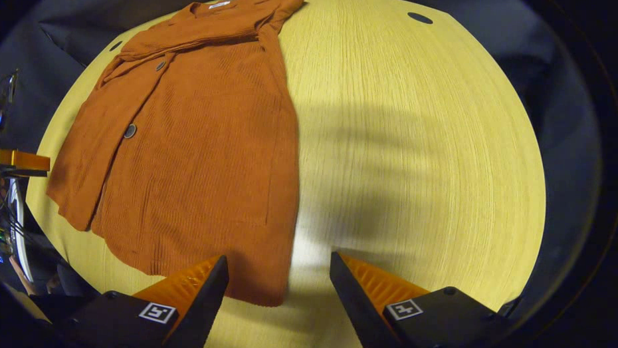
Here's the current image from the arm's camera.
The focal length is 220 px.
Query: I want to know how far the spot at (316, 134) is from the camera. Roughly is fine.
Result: 0.19 m
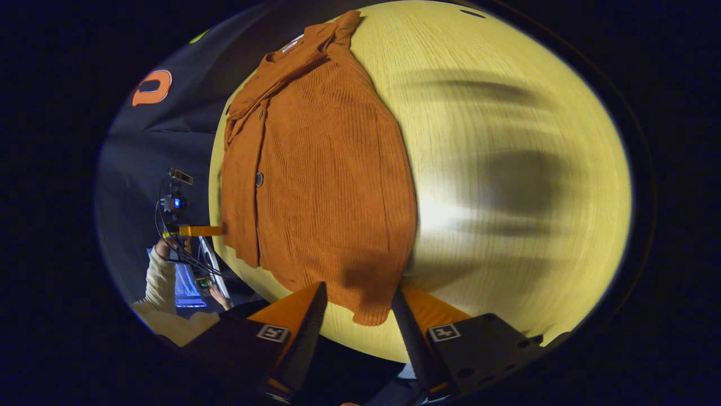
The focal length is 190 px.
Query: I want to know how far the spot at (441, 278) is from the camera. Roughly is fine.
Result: 0.12 m
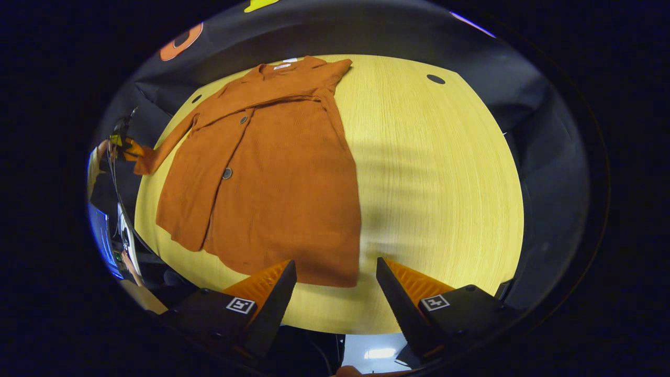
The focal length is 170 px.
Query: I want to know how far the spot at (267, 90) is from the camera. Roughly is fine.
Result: 0.29 m
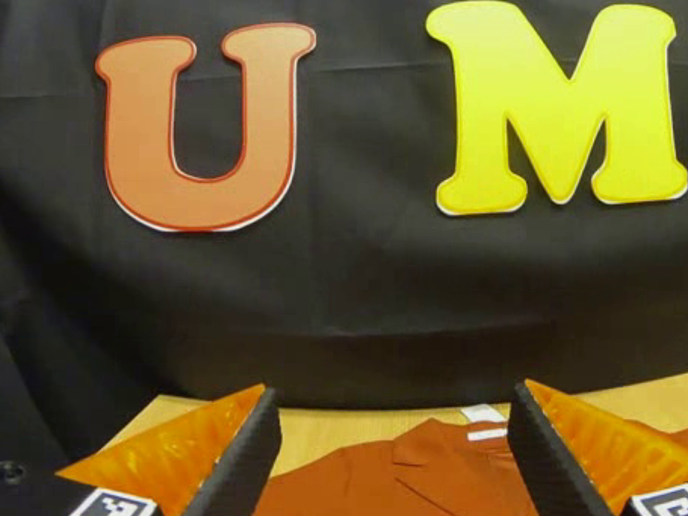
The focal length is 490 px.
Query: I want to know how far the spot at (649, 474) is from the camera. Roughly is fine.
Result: 0.08 m
